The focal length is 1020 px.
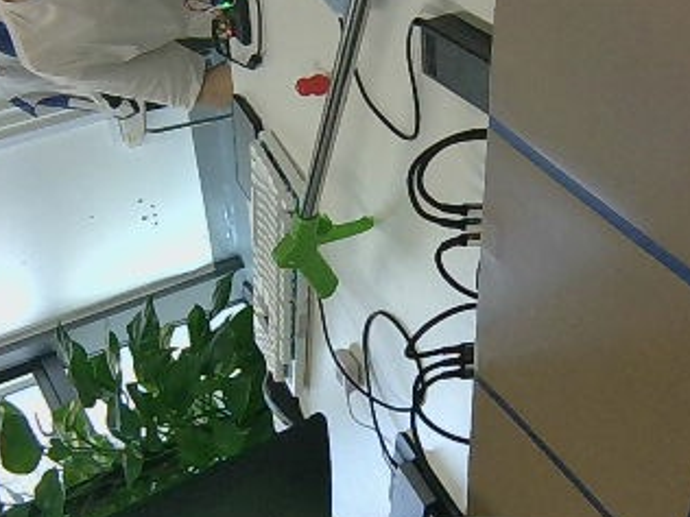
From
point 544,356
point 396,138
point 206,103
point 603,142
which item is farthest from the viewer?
point 206,103

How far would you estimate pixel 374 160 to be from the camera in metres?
1.034

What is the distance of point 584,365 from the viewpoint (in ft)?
2.220

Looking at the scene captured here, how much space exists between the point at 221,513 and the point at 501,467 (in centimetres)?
31.9

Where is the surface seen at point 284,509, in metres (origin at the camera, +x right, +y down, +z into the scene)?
(-0.064, 0.268, 1.076)

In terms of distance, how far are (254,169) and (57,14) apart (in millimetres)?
418

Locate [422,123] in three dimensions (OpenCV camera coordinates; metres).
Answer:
(0.070, -0.121, 0.913)

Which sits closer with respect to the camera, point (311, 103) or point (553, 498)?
point (553, 498)

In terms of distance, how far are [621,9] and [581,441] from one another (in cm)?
32.0

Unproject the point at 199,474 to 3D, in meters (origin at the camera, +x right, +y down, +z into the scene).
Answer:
(-0.138, 0.207, 0.970)

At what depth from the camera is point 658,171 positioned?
21.44 inches

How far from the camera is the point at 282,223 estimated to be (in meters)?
1.278

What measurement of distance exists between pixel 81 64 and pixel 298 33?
590 millimetres

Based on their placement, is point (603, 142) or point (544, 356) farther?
point (544, 356)

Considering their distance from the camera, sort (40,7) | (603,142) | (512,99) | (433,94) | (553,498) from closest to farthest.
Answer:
(603,142), (512,99), (553,498), (433,94), (40,7)

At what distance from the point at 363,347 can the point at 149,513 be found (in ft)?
1.215

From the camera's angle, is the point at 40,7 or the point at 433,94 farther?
the point at 40,7

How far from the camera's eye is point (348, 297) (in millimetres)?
1230

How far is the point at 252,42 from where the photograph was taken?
1.232m

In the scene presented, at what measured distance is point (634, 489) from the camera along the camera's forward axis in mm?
672

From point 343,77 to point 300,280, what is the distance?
1.591 ft

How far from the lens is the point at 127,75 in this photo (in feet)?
5.304

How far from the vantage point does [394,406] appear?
1203mm
